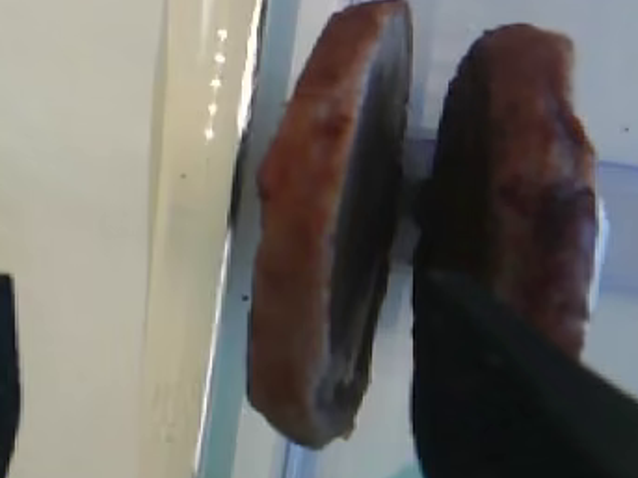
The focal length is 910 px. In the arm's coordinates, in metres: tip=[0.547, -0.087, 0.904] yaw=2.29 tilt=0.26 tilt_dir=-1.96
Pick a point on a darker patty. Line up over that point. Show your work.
Darker patty: pixel (519, 185)
Where the gripper would land: (232, 275)
Error right in the image: about 0.045 m
Error up in the image: about 0.016 m
Image right, in the arm's axes = (cos(yaw), sin(yaw)) = (cos(2.29), sin(2.29)) = (-0.659, 0.752)
Image up, in the arm's axes = (-sin(yaw), cos(yaw)) = (-0.752, -0.659)
Move = error right * image right + error up * image up = 0.045 * (-0.659, 0.752) + 0.016 * (-0.752, -0.659) = (-0.042, 0.023) m
Target = tip + move = (0.547, -0.087) + (-0.042, 0.023) = (0.505, -0.064) m
Length of the move = sqrt((-0.042)^2 + 0.023^2) = 0.048 m
Lined up before moving (within 0.02 m)? 0.048 >= 0.02, so no
